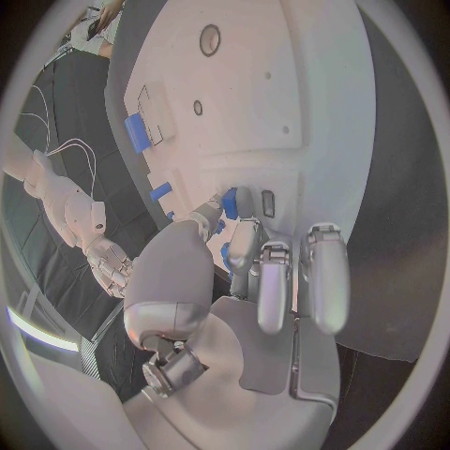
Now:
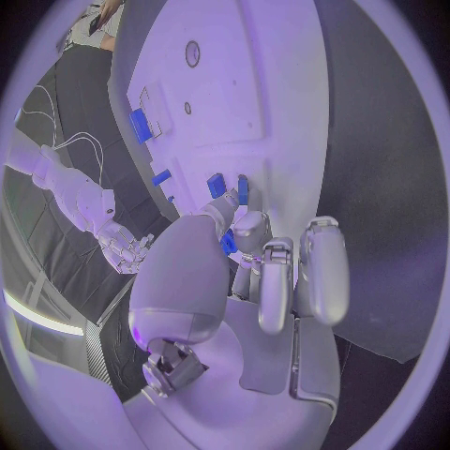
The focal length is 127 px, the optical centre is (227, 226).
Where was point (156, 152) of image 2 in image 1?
[154, 162]
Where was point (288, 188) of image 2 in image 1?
[322, 207]
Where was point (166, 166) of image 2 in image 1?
[166, 178]
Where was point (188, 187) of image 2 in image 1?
[192, 202]
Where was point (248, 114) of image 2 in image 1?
[285, 117]
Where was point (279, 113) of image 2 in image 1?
[322, 120]
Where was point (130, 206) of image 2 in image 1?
[126, 220]
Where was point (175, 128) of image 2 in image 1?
[180, 134]
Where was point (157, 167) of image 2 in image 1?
[155, 180]
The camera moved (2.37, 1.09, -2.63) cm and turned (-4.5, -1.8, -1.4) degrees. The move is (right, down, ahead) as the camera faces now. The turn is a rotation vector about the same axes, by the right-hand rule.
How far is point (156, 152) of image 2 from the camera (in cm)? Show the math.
Match in image 1: (154, 162)
Lens distortion: too large to triangulate
Estimated depth ≈ 26.5 cm
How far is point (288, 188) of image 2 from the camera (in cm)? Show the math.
Match in image 1: (322, 207)
Lens distortion: too large to triangulate
Estimated depth ≈ 10.9 cm
